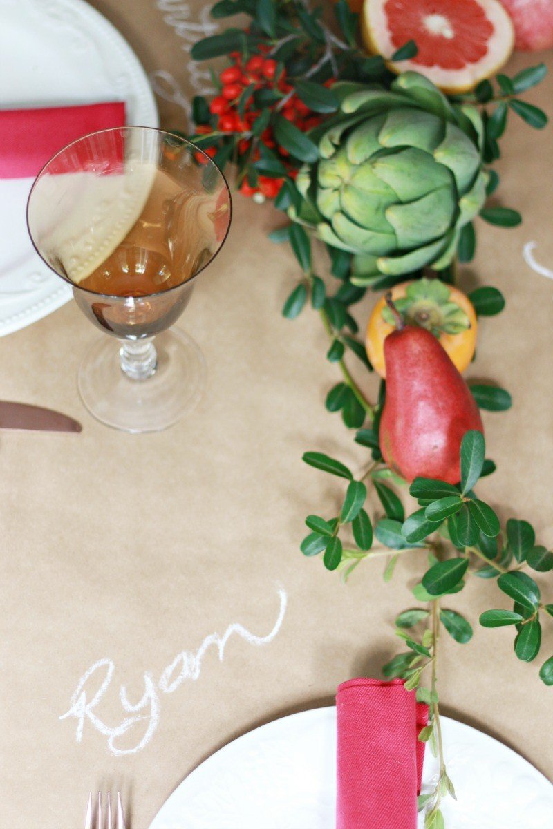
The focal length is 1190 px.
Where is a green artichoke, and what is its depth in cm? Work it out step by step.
Position in the image: (395, 177)
Endpoints: (357, 282), (428, 80)
Size in the image = sqrt((428 - 357)**2 + (282 - 80)**2) = 214 px
Actual size ~ 12.0 cm
Distance from the camera = focal length * actual size / size in the image = 1190 * 12.0 / 214 = 66.7 cm
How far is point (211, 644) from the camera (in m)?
0.637
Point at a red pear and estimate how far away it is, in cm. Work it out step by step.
Position in the image: (424, 407)
Endpoints: (415, 327), (435, 477)
Size in the image = sqrt((435 - 415)**2 + (477 - 327)**2) = 151 px
Actual size ~ 8.1 cm
Distance from the camera = focal length * actual size / size in the image = 1190 * 8.1 / 151 = 63.8 cm
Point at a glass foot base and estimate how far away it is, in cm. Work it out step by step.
Position in the image: (148, 392)
Endpoints: (81, 395), (204, 374)
Size in the image = sqrt((204 - 81)**2 + (395 - 374)**2) = 125 px
Actual size ~ 7.3 cm
Distance from the camera = focal length * actual size / size in the image = 1190 * 7.3 / 125 = 69.5 cm
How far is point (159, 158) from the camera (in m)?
0.632
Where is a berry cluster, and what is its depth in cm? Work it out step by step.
Position in the image: (249, 115)
Endpoints: (251, 56), (266, 197)
Size in the image = sqrt((266 - 251)**2 + (197 - 56)**2) = 142 px
Actual size ~ 8.7 cm
Distance from the camera = focal length * actual size / size in the image = 1190 * 8.7 / 142 = 72.9 cm
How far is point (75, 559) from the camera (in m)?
0.649
